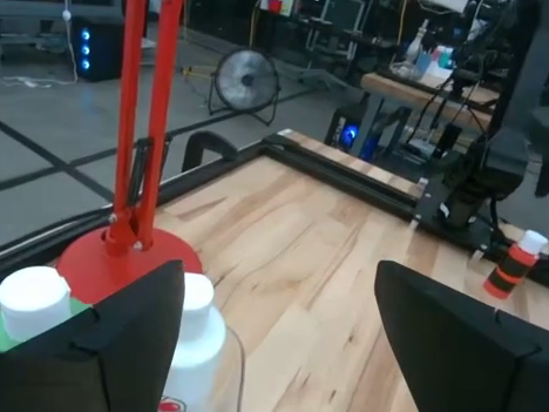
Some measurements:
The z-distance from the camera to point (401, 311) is 93 mm.
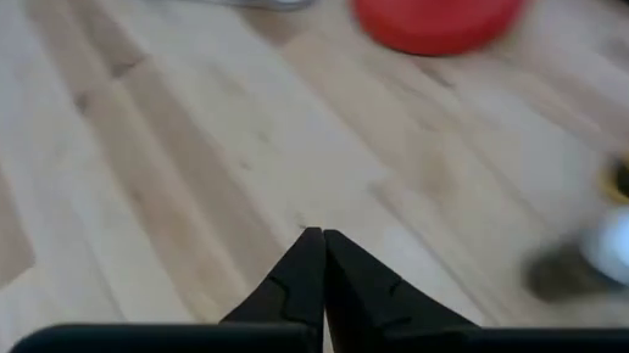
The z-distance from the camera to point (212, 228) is 296 mm.
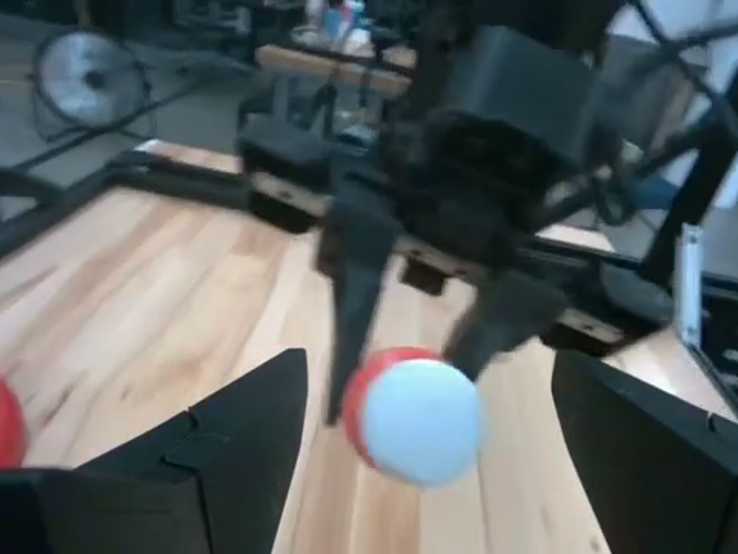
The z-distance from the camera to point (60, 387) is 367 mm.
